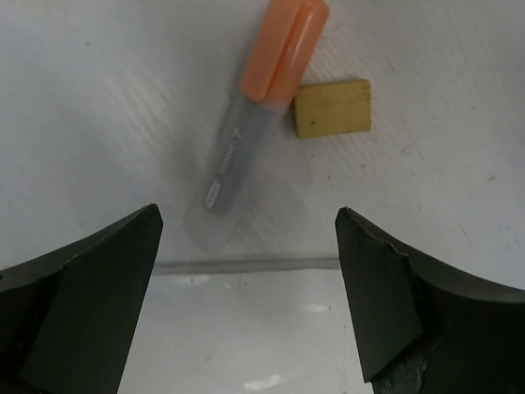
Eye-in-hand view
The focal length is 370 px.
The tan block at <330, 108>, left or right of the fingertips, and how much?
right by 3.4 centimeters

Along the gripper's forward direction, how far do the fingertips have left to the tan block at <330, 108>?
3.7 centimeters

